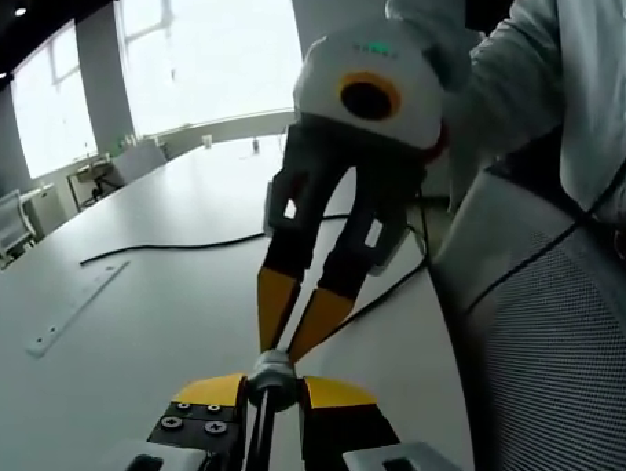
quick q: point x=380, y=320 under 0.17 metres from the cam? no
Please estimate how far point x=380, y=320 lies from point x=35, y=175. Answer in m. 5.24 metres
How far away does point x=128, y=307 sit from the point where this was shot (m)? 0.39 metres
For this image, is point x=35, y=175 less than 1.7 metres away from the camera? no
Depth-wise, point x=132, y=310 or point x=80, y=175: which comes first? point x=132, y=310
